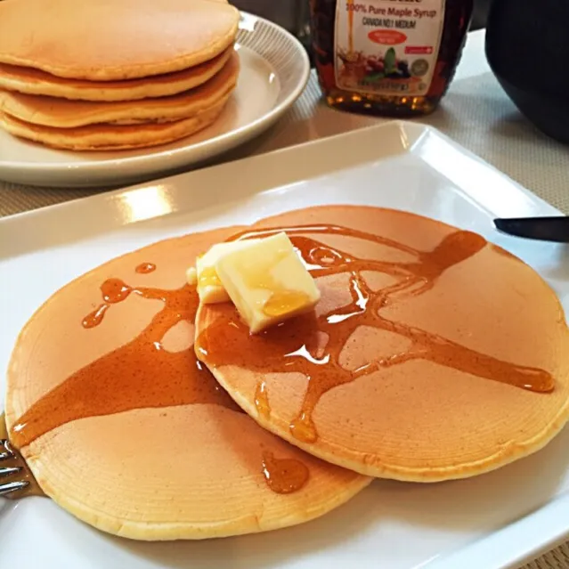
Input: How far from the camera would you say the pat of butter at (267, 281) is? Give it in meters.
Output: The depth is 0.331 meters.
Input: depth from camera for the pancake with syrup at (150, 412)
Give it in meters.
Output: Maybe 0.319 meters.
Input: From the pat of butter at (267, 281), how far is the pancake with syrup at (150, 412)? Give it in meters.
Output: Just about 0.060 meters.
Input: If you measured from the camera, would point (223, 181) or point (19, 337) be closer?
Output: Point (19, 337), by the look of it.
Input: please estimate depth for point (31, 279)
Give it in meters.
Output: About 0.382 meters.
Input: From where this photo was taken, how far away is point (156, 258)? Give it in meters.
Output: Around 0.382 meters.
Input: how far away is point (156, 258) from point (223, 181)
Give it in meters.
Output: Approximately 0.071 meters.
